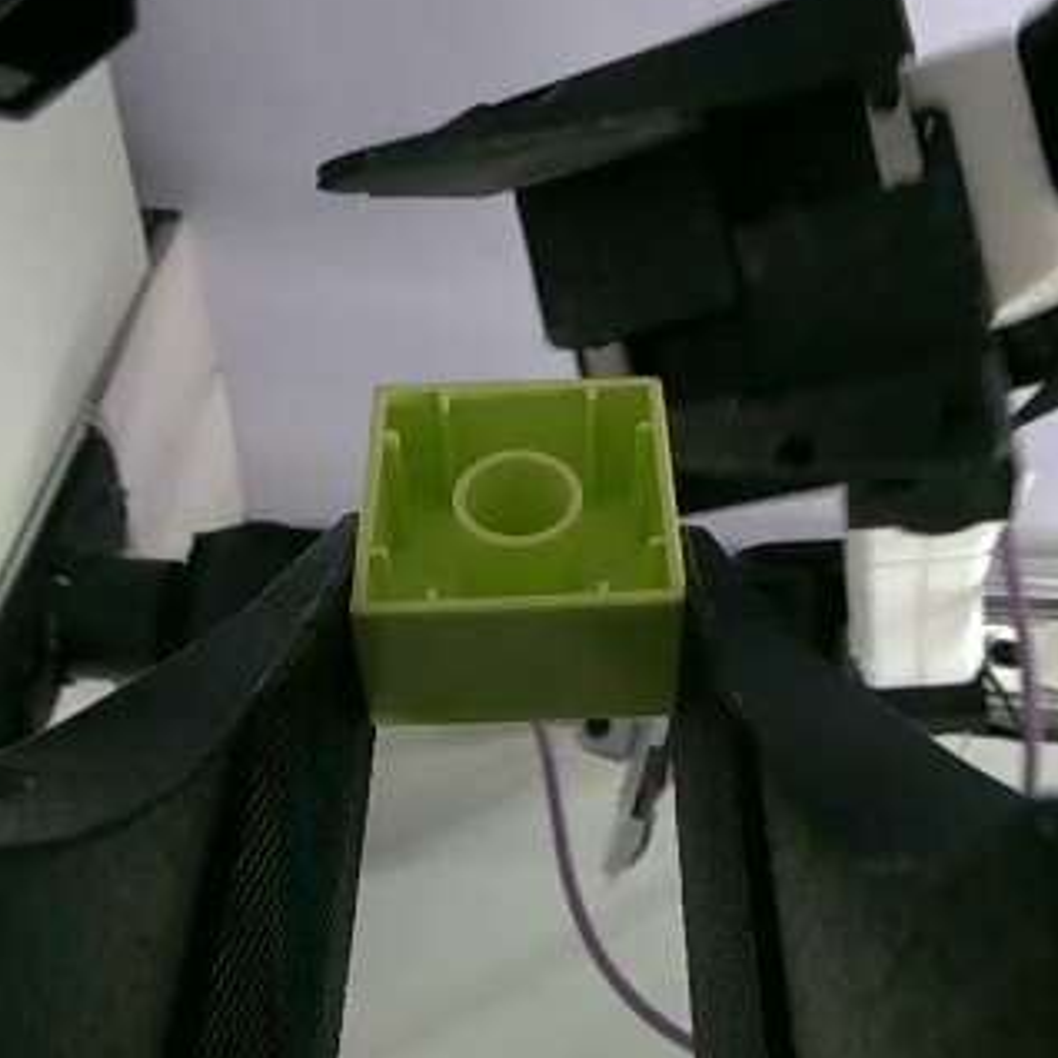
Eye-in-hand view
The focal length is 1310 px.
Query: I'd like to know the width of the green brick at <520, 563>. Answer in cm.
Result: 3.1 centimeters
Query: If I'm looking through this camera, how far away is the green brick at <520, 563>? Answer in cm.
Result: 12.9 centimeters
